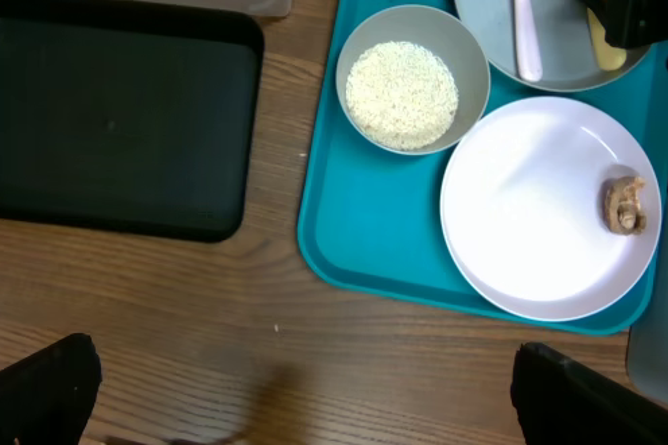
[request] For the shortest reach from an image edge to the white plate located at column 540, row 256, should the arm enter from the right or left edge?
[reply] right
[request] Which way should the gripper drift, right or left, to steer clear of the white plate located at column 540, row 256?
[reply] left
